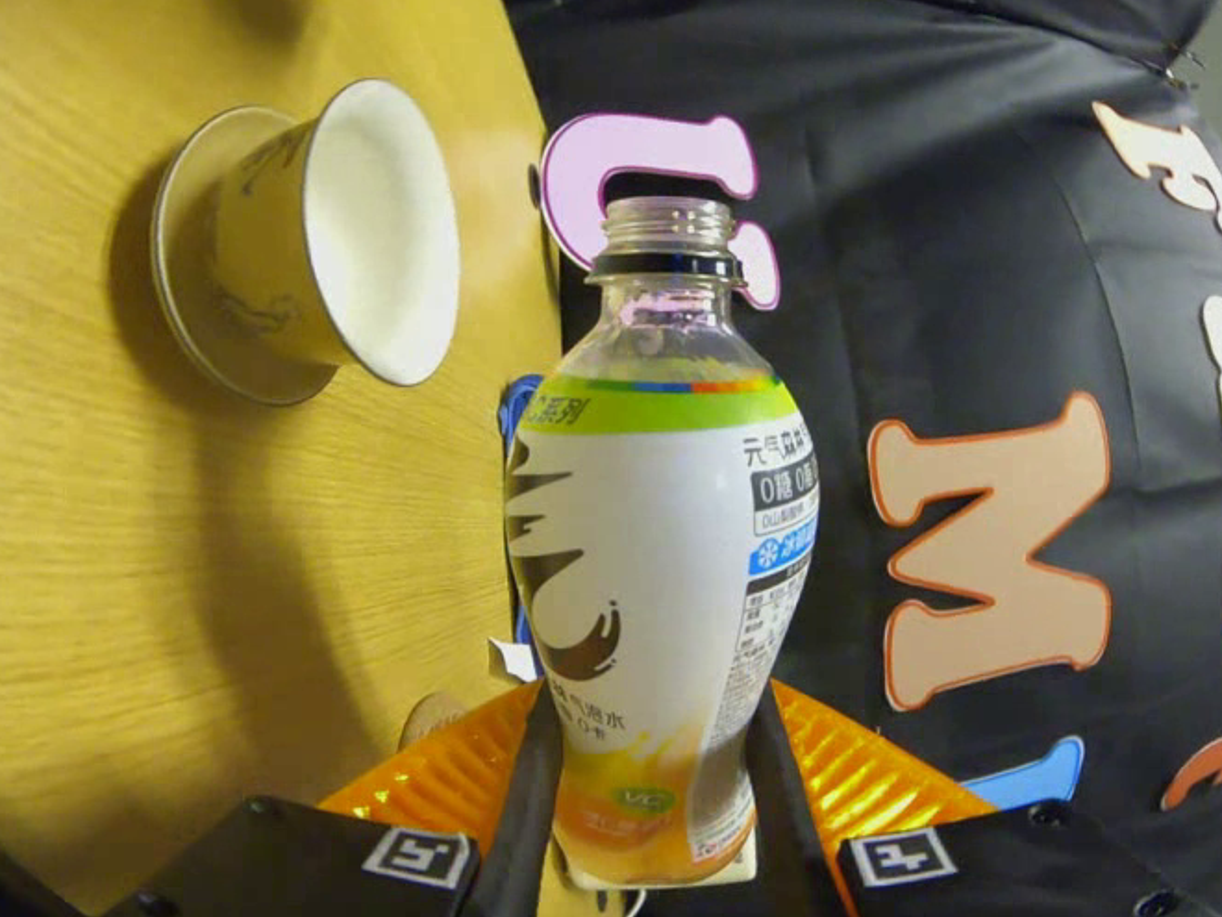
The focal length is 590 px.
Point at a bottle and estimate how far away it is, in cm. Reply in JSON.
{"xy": [661, 489], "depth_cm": 9.1}
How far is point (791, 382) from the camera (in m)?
0.688
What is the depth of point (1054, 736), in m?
0.547
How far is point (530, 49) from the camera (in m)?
0.679
